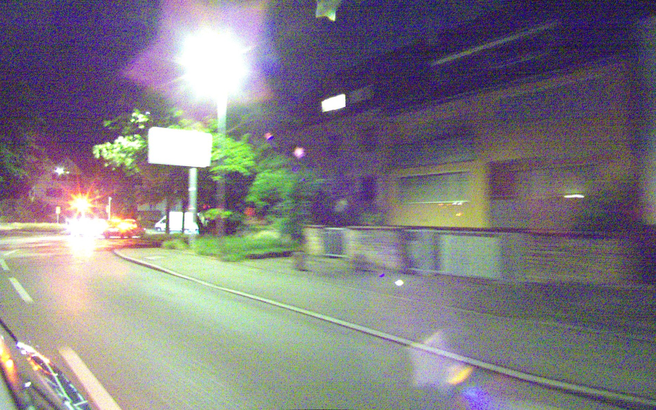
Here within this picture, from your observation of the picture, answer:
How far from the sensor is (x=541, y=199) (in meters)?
12.3

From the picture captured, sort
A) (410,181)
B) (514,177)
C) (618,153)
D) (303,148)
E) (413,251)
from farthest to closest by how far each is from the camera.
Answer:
(303,148)
(410,181)
(514,177)
(618,153)
(413,251)

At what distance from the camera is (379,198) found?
18550mm

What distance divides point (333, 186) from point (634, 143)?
10.7m

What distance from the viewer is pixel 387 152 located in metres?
16.9

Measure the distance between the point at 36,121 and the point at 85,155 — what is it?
86.8ft

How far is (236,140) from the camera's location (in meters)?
15.6

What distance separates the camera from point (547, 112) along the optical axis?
41.1ft

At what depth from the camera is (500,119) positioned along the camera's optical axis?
13.6 m

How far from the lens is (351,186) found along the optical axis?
55.2ft

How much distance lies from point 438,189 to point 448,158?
1.45 metres

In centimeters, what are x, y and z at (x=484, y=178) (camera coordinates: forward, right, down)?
(1368, 649, -99)

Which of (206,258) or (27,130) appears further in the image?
(27,130)

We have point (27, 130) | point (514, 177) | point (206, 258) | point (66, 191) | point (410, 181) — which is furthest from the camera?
point (66, 191)

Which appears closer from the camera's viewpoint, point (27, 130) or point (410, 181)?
point (410, 181)

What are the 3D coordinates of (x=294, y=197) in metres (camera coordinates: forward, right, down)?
(13.26, -1.12, -0.24)

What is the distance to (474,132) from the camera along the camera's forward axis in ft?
49.7

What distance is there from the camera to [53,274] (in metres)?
8.35

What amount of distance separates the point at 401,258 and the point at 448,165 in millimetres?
6604

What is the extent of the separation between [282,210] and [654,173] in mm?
12594

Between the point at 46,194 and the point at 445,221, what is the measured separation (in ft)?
235

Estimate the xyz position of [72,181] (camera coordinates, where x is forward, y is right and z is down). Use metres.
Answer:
(63.64, -46.75, -4.06)
